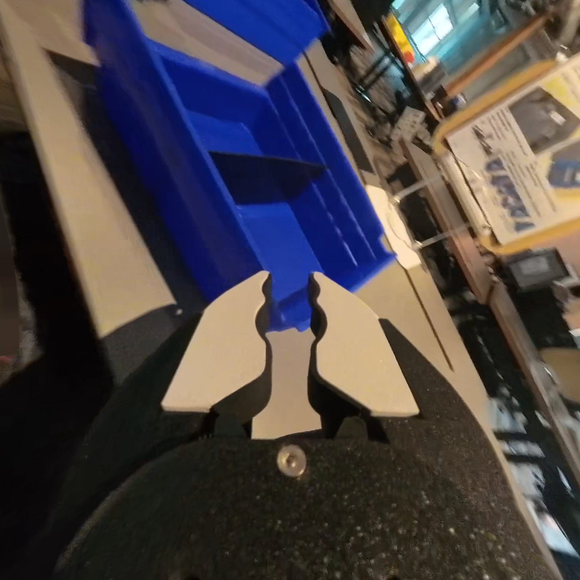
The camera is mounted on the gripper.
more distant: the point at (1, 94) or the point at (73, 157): the point at (1, 94)
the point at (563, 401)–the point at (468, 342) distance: 29.3 inches
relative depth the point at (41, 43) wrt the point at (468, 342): -70.1 inches
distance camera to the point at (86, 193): 7.6 inches
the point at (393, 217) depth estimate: 24.8 inches
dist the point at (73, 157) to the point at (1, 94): 11.1 inches
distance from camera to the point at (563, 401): 72.0 inches
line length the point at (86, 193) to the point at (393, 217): 24.6 inches
